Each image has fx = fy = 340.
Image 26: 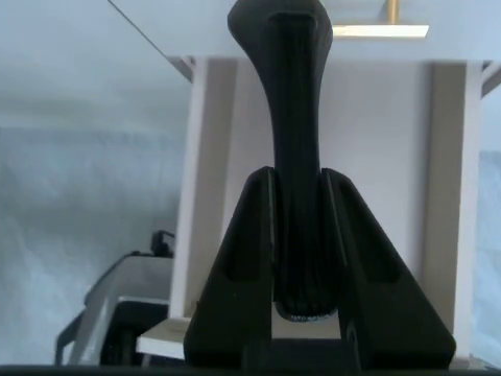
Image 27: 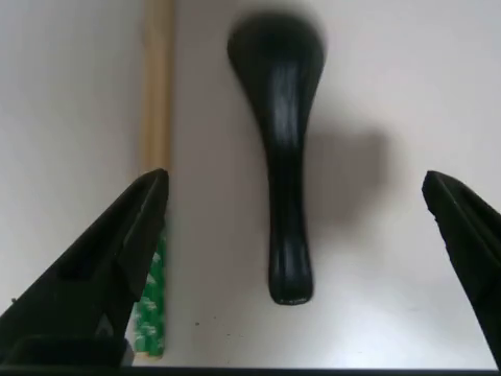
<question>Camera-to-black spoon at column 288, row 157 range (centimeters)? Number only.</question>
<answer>16.5</answer>
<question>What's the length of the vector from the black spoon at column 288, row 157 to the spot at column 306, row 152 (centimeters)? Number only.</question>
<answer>1.5</answer>
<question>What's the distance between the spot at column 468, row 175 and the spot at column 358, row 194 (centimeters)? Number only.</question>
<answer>5.8</answer>
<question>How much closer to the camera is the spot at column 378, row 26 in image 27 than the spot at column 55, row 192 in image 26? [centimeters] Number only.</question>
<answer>91.7</answer>
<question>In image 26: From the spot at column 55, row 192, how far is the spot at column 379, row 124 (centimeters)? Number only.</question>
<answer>98.0</answer>
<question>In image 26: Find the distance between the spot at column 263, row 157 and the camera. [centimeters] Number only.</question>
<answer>57.7</answer>
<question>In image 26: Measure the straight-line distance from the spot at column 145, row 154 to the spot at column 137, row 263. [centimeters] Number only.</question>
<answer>33.4</answer>
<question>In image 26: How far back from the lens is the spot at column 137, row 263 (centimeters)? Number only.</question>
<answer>81.2</answer>
